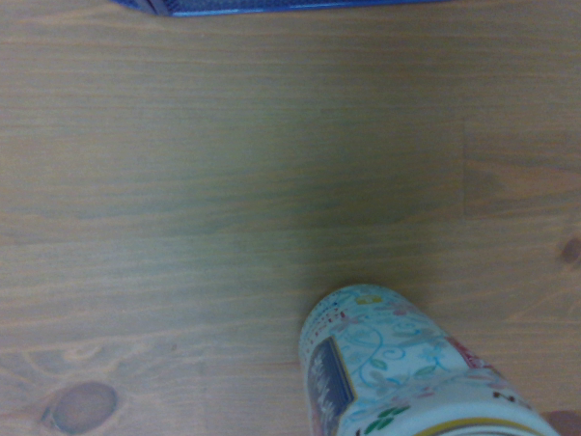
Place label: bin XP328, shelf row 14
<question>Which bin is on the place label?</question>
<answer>The place label says bin XP328.</answer>
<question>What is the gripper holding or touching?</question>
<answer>No gripper is visible, so nothing can be seen being held or touched.</answer>
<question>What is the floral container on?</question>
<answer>The floral container is on a wooden surface.</answer>
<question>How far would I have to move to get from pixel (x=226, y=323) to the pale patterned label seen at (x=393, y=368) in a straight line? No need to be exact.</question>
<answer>111 mm</answer>
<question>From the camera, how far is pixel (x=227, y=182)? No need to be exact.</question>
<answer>267 mm</answer>
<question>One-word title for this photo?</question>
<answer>Tabletop</answer>
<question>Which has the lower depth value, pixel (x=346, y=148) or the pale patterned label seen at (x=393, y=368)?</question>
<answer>The pale patterned label seen at (x=393, y=368)</answer>
